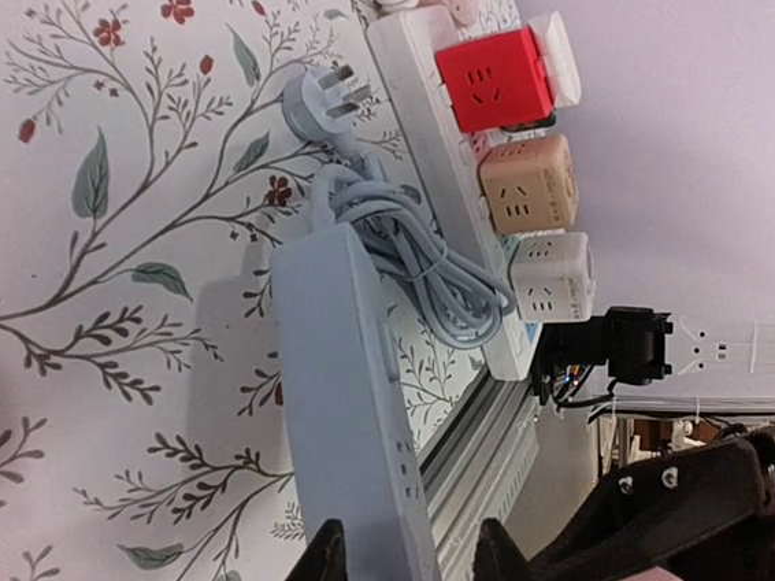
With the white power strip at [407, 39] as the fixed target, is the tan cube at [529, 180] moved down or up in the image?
Up.
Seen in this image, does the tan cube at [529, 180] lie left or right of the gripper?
Right.
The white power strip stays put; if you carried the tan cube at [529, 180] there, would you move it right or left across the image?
Left.
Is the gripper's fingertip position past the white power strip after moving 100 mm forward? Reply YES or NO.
NO.
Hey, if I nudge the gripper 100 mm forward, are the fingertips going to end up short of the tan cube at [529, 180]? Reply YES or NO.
YES.
